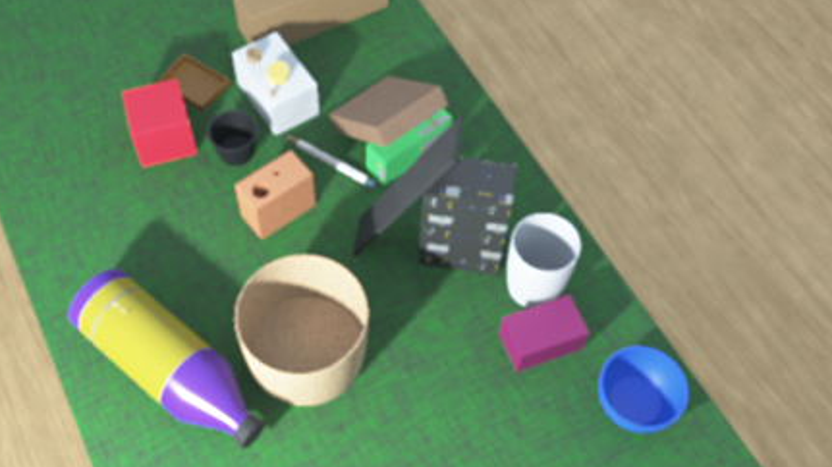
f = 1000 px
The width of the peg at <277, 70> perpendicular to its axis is 2.5cm.
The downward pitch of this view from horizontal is 60 deg.
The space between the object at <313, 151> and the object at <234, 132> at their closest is 3.5cm.
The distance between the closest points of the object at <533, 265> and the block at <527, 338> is 0.7cm.
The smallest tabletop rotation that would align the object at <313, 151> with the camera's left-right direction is 32 deg.
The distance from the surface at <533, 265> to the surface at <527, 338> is 10.9cm.
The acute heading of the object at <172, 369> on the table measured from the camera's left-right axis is 39 deg.
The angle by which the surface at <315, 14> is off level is 90 deg.
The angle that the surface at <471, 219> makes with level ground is 90 deg.
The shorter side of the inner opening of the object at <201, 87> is 4.5cm.
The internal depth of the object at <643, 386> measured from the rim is 3.7cm.
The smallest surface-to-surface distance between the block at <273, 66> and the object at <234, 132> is 2.1cm.
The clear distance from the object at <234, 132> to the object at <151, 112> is 1.8cm.
